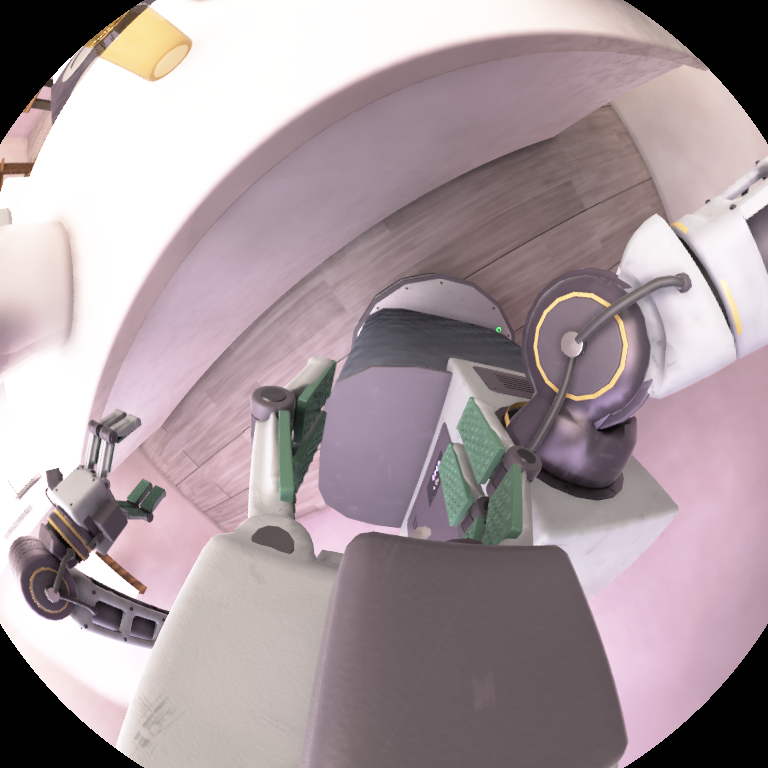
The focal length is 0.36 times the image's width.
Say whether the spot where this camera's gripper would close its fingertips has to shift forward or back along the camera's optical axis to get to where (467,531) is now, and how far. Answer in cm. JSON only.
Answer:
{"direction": "back", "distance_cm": 3.0}

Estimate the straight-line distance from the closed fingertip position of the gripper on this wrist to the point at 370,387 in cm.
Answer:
22.0

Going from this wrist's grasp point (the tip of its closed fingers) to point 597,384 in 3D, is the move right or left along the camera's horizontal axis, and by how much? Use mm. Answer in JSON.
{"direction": "right", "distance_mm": 119}

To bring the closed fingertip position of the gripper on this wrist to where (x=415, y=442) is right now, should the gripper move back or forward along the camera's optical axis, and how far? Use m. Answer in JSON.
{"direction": "forward", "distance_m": 0.251}

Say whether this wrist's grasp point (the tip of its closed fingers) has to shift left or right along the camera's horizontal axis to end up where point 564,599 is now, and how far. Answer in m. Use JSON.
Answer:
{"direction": "right", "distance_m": 0.017}

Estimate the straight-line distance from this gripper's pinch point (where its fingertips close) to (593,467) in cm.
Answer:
13.5

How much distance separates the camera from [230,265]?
407mm

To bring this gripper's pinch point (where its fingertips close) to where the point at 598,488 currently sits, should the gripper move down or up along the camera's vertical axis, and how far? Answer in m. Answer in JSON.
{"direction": "down", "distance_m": 0.051}

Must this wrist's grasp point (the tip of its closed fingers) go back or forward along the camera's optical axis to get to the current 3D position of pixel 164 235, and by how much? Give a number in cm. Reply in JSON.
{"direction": "forward", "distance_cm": 3.5}

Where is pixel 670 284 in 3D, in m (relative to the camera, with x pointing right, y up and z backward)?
(0.145, 0.050, -0.076)

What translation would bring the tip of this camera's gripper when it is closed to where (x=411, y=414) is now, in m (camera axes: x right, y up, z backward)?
(0.033, -0.016, -0.232)

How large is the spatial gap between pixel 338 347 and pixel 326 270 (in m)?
0.335

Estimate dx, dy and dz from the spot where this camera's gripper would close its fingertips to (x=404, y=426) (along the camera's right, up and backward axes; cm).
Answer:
(2.5, -3.4, -24.0)

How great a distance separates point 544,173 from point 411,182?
745mm

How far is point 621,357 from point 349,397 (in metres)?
0.306

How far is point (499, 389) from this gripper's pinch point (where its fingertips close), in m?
0.199

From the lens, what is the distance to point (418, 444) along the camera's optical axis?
386 millimetres

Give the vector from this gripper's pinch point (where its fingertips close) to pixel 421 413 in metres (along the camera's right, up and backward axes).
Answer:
(0.047, -0.015, -0.231)

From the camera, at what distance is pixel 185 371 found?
0.825 m

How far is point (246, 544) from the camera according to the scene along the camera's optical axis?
0.125 ft
